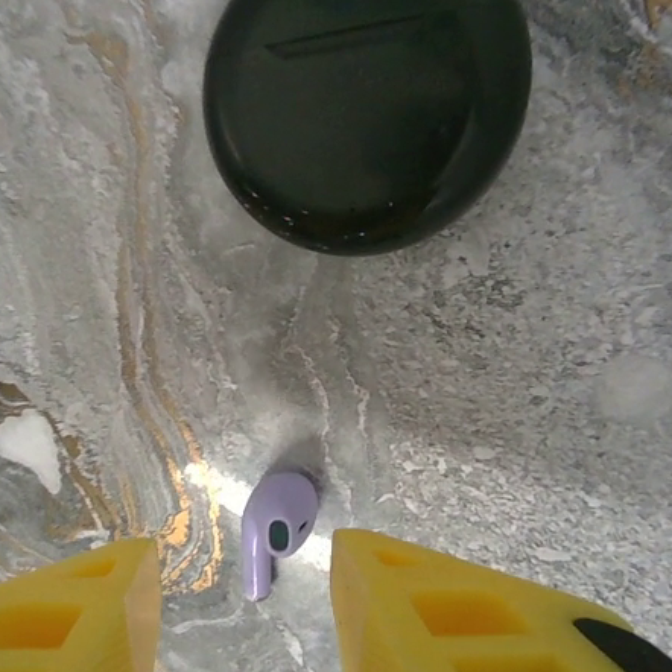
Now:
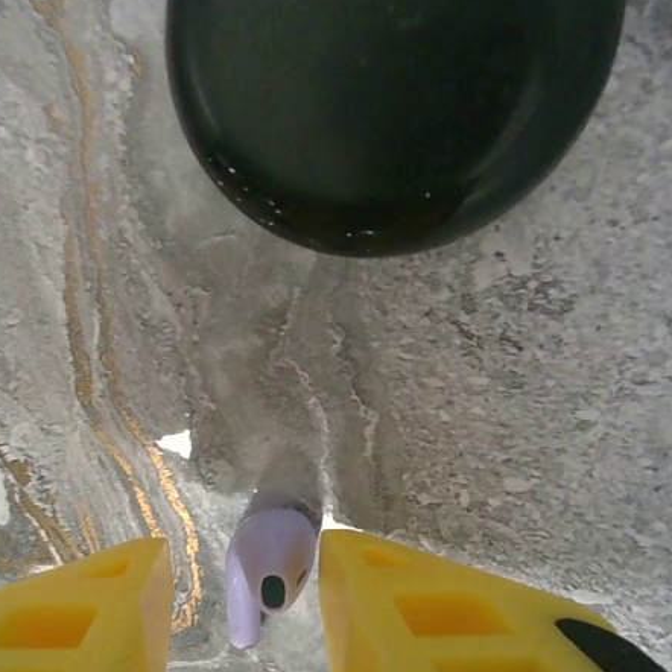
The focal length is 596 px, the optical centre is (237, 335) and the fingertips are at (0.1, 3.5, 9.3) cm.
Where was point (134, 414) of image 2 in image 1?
[169, 394]
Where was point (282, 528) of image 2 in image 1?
[289, 492]
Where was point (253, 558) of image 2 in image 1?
[264, 519]
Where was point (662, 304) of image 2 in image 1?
[592, 298]
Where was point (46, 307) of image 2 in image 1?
[101, 305]
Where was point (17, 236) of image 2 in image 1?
[81, 246]
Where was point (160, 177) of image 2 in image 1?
[196, 199]
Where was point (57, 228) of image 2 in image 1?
[113, 240]
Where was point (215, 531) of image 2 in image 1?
[233, 497]
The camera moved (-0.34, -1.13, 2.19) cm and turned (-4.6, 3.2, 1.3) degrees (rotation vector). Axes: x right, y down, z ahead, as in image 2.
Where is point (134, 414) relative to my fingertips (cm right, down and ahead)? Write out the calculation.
Match in image 1: (169, 394)
Lens distortion: small
With the camera's turn undone = (169, 394) rotated by (4.6, -3.2, -1.3) degrees = (136, 348)
Parallax in y = 348 - 414 = -66 px
Pixels from centre = 348 - 335 = 13 px
Depth = (focal length * move down - pixels from centre * move ahead) / parallax = (596 * (-1.13) - 13 * 2.19) / (-66) = (-673.48 - 28.47) / (-66) = -701.95 / (-66) = 10.6 cm
Right of the camera = (x - centre x) * depth / focal length = (134 - 237) * 10.6 / 596 = -1.8 cm
Down from the camera = (y - centre y) * depth / focal length = (414 - 335) * 10.6 / 596 = 1.4 cm
From the fingertips = (right, down, depth) - fingertips = (-1.8, 1.4, 10.6) - (0.1, 3.5, 9.3) = (-1.9, -2.1, 1.3) cm
Between the fingers? no
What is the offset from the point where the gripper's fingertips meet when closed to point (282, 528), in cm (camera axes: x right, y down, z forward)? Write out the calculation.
Match in image 1: (289, 492)
Lens distortion: small
With the camera's turn undone = (289, 492) rotated by (4.6, -3.2, -1.3) degrees = (258, 441)
Parallax in y = 441 - 528 = -87 px
Pixels from centre = 441 - 335 = 106 px
Depth = (focal length * move down - pixels from centre * move ahead) / parallax = (596 * (-1.13) - 106 * 2.19) / (-87) = (-673.48 - 232.14) / (-87) = -905.62 / (-87) = 10.4 cm
Right of the camera = (x - centre x) * depth / focal length = (282 - 237) * 10.4 / 596 = 0.8 cm
Down from the camera = (y - centre y) * depth / focal length = (528 - 335) * 10.4 / 596 = 3.4 cm
From the fingertips = (right, down, depth) - fingertips = (0.8, 3.4, 10.4) - (0.1, 3.5, 9.3) = (0.7, -0.1, 1.1) cm
Between the fingers? maybe
